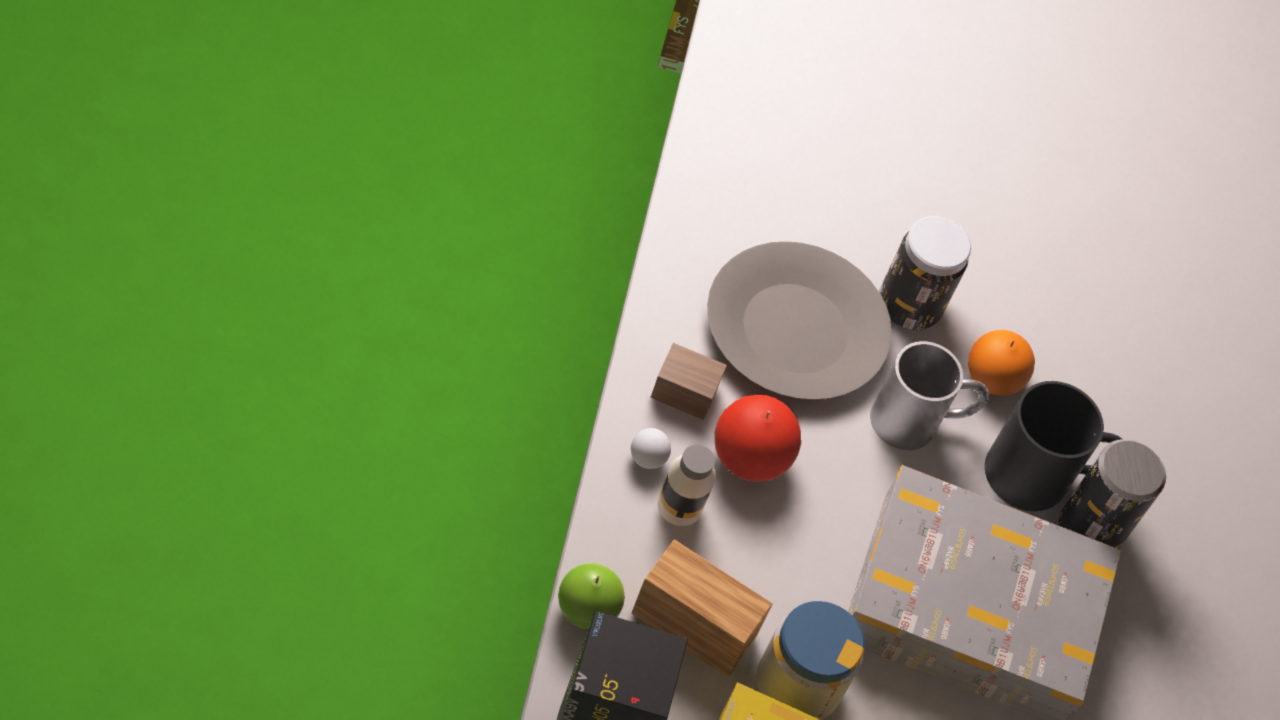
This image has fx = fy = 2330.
Prompt: From the camera, how far is the ball located at column 650, row 448?
Response: approx. 2.18 metres

Prompt: Find the depth of the spot at pixel column 957, row 244.
Response: approx. 2.28 metres

Prompt: How far away does the bottle located at column 687, row 486 sit from the point where this was shot?
Response: approx. 2.13 metres

Prompt: At what distance from the camera does the mug located at column 921, row 396 appear?
Response: approx. 2.20 metres

Prompt: Straight-line distance, the mug located at column 921, row 396 to the bottle located at column 687, row 486?
Response: approx. 0.25 metres

